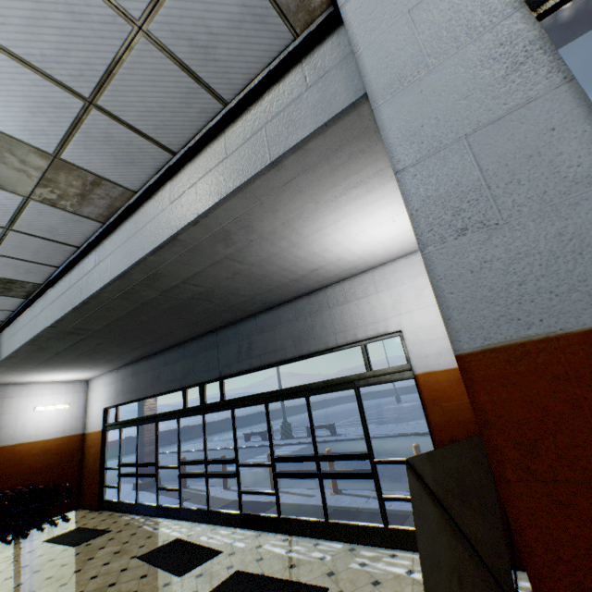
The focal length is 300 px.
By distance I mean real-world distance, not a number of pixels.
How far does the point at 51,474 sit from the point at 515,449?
41.6 ft

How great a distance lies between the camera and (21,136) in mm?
2918

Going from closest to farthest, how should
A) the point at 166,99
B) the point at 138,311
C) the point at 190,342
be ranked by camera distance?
1. the point at 166,99
2. the point at 138,311
3. the point at 190,342

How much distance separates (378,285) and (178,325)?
4117 millimetres

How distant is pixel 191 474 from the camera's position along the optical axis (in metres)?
6.73

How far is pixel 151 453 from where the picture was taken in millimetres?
11273

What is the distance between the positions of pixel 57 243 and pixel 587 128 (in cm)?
593

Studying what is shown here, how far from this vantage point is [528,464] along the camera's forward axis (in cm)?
100

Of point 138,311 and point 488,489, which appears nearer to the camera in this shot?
point 488,489

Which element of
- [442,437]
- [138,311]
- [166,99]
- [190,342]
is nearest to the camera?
[166,99]

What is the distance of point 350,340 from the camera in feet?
16.3

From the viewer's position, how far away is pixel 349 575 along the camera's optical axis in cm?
371

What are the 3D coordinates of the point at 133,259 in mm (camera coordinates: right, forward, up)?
(-1969, 3590, 443)

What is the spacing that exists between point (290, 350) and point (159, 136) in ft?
13.0

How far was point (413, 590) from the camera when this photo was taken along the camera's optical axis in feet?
10.7

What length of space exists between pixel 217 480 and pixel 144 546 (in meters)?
5.38

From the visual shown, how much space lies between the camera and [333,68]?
7.20ft

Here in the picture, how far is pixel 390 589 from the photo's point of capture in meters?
3.34

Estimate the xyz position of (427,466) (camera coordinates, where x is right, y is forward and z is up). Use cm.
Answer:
(92, 206, -119)

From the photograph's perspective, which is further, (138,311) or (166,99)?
(138,311)

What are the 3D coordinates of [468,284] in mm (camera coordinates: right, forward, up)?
(697, 1196, 47)

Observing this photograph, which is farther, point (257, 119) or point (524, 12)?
point (257, 119)

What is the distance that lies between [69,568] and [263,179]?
7442 mm
